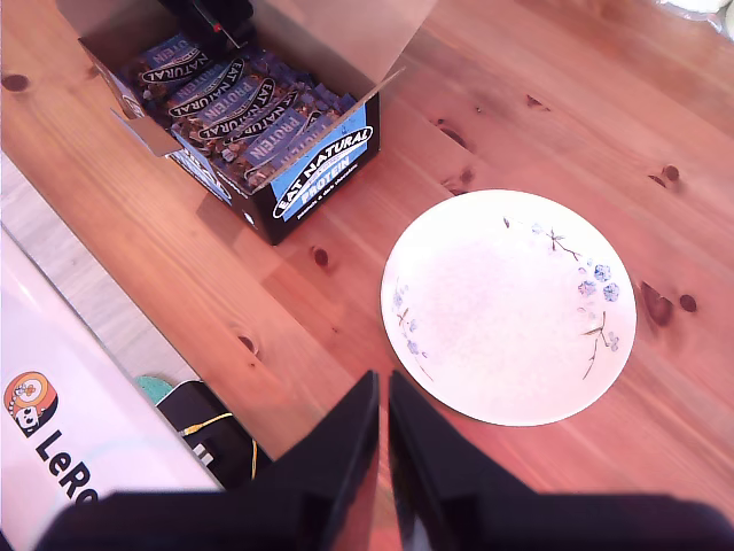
Answer: to be horizontally centred in the photo, the pale plate near (508,297) moves left.
Which way the pale plate near (508,297) moves to reach the box near (348,43), left or right in the image: left.
For the box near (348,43) versus the pale plate near (508,297) in the camera frame, the vertical direction is up.
